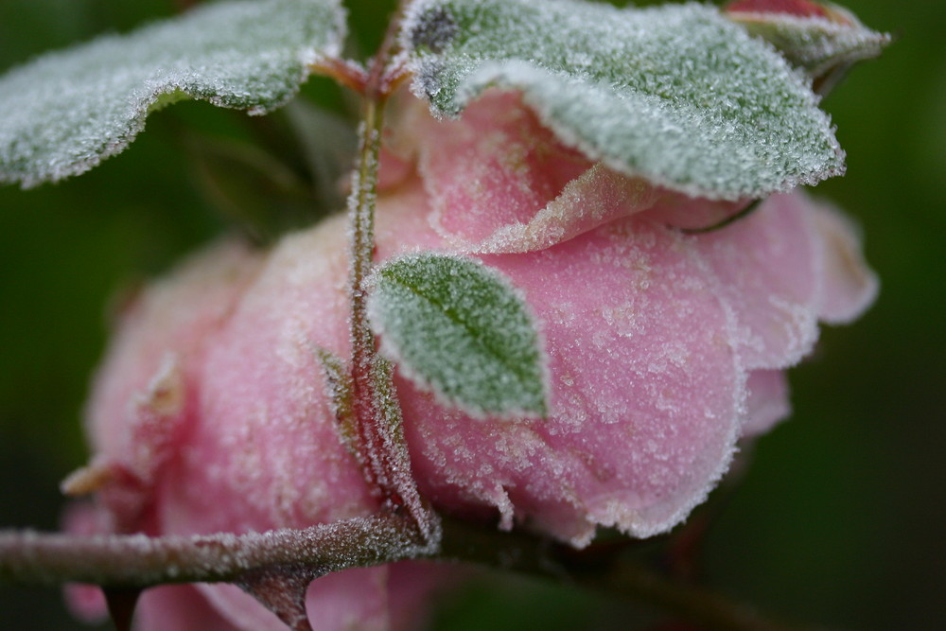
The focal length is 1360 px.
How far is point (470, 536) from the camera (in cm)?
11.7
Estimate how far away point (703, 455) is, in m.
0.113
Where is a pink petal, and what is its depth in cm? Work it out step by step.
Pixel: (601, 394)
Edges: (499, 513), (703, 271)
Span in the image = √((703 - 499)² + (513 - 271)²) = 317 px
Real span ≈ 2.6 cm
Distance from the camera = focal length × real span / span in the image = 1360 × 2.6 / 317 = 11.2 cm
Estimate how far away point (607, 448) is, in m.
0.111
